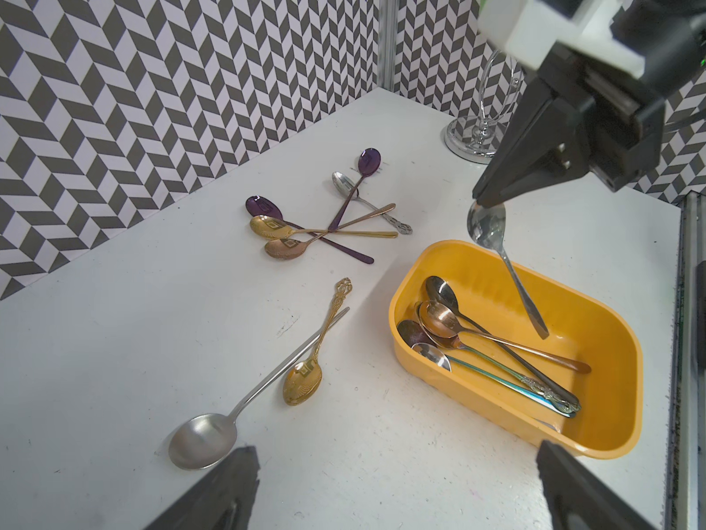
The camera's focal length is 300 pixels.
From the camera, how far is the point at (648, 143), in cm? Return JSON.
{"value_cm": 16.5}

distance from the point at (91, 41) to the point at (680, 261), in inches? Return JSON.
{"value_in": 32.9}

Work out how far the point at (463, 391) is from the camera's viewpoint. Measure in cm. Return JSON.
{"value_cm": 26.0}

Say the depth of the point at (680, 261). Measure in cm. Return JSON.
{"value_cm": 42.2}

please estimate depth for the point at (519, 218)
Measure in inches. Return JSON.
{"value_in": 18.8}

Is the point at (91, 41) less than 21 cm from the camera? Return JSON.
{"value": false}

